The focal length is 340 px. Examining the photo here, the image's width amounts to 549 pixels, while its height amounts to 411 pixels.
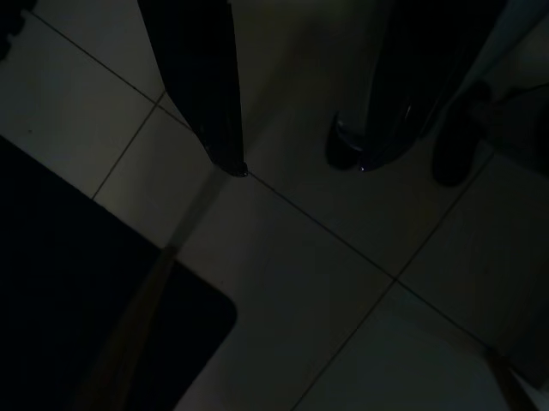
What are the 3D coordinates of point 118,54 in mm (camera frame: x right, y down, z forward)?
(-311, -311, 663)

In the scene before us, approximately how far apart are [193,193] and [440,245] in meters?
0.504

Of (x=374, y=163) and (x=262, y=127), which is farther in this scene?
(x=262, y=127)

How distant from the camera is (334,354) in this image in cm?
70.6

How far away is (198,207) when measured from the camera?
2.246 ft

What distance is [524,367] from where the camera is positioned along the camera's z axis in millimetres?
634

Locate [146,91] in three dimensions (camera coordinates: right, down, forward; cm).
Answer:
(-25.8, -23.9, 66.9)

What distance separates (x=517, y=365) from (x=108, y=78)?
979mm

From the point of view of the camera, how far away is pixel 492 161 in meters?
0.649

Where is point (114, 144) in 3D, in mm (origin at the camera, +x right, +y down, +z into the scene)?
(-327, -136, 681)

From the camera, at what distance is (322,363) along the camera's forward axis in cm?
71.0

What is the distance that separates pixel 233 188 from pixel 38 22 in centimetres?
50.7

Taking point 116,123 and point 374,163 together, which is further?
point 116,123

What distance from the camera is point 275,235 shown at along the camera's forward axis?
68.3 cm

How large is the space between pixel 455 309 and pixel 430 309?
0.050 metres

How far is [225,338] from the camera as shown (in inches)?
28.05

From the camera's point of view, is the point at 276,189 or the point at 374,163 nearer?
the point at 374,163

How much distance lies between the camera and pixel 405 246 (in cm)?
67.4

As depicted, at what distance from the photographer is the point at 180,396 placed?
2.406 feet

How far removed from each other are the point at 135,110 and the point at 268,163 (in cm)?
28.9

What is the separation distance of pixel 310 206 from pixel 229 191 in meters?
0.165
